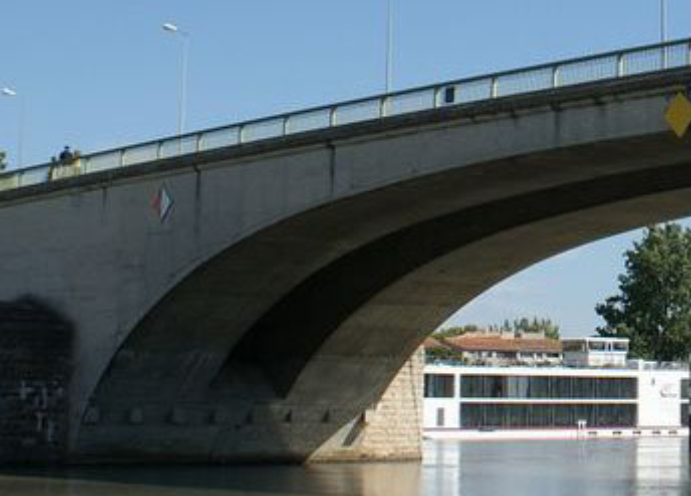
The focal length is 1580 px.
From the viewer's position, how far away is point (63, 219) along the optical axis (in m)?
53.6

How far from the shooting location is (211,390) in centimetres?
5448

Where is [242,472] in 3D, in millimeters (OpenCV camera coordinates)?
(-3359, 7303, 51237)

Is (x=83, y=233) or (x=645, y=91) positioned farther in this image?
(x=83, y=233)

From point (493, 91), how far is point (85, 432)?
19395 millimetres

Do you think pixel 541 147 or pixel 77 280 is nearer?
pixel 541 147

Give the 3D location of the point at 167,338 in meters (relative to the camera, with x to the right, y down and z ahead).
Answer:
(-5.75, 2.93, 51.21)

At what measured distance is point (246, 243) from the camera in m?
46.9

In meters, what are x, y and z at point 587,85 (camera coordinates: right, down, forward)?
(5.71, -3.83, 37.47)

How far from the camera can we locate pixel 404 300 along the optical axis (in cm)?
5377

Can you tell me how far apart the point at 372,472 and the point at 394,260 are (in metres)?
7.78

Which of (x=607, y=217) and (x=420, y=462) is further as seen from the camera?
(x=420, y=462)

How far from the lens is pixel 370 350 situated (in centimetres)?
5647

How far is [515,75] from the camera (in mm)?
39616

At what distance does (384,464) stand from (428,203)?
57.0 ft

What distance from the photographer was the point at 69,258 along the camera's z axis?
52.9 meters

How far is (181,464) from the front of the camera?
53967 mm

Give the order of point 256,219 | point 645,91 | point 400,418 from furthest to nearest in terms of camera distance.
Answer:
point 400,418 → point 256,219 → point 645,91

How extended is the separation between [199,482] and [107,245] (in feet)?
31.8

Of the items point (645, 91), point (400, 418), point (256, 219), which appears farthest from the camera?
point (400, 418)

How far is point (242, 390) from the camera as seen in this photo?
55165 mm

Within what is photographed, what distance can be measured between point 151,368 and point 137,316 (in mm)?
2946

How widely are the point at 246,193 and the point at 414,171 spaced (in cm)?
699
